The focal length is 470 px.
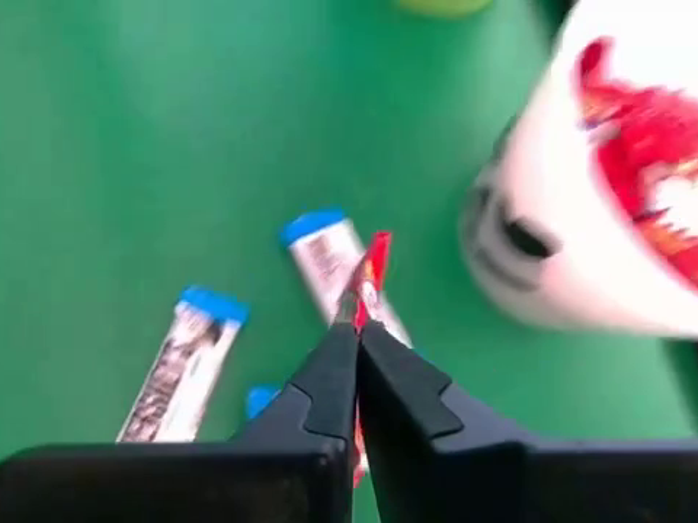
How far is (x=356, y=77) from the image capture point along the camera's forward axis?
273 millimetres

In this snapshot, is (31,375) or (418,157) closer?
(31,375)

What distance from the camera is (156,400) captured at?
20.3 centimetres

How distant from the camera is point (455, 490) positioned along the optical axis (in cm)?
5.2

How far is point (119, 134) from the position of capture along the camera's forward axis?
9.34 inches

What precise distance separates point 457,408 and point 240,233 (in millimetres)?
188

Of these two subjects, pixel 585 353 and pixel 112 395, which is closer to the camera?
pixel 112 395

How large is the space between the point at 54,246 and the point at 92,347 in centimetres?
5.3

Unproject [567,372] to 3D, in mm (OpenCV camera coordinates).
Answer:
(113, 58, 253)

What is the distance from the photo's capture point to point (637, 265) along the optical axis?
0.484 feet

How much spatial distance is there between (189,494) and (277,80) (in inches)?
10.20

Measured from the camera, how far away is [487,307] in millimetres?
253

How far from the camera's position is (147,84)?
0.811ft

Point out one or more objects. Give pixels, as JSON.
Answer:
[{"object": "red packet", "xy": [368, 269]}]

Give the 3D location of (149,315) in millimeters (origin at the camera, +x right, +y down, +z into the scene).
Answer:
(-95, 26, 218)

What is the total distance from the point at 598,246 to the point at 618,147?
50 millimetres

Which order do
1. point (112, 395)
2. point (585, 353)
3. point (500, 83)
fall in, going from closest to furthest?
1. point (112, 395)
2. point (585, 353)
3. point (500, 83)

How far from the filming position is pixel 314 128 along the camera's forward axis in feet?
0.851
